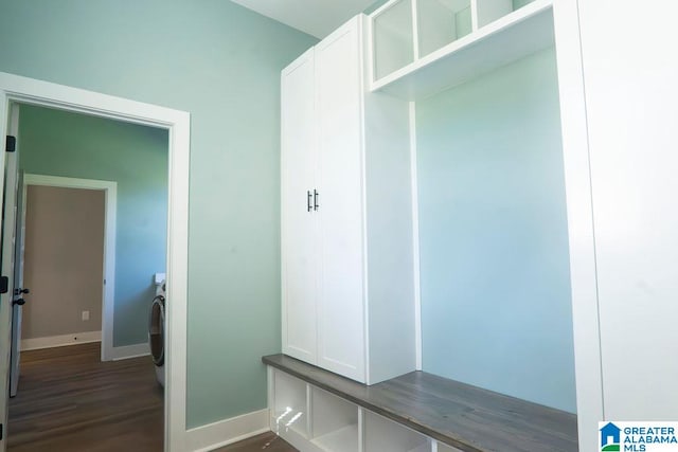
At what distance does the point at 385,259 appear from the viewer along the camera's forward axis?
2.04m

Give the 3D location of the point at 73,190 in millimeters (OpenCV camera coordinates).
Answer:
(-3774, -512, 5176)

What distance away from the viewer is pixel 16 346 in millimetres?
2980

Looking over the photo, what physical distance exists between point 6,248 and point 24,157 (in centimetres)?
271

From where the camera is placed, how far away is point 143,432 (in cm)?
249

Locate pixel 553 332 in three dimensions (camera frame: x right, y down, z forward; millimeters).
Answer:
(949, 473, 1609)

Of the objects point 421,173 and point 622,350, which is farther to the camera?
point 421,173

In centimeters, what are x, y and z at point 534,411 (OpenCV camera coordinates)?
(85, 81, 159)

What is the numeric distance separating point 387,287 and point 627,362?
3.71 ft

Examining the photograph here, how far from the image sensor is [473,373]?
191 centimetres

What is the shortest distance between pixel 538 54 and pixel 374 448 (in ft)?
6.79

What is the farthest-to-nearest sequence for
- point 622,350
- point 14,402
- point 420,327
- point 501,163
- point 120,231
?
point 120,231, point 14,402, point 420,327, point 501,163, point 622,350

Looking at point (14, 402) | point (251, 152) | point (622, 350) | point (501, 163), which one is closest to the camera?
point (622, 350)

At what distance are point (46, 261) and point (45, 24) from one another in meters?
4.19

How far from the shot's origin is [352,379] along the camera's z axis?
6.50 feet

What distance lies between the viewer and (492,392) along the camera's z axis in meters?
1.82

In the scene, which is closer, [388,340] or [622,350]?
[622,350]

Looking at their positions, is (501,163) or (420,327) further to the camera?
(420,327)

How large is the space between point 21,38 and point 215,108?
98 cm

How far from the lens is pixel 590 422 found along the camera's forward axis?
44.1 inches

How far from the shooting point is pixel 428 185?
2152 millimetres

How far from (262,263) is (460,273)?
4.35 ft

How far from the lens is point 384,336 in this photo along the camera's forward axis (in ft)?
6.54
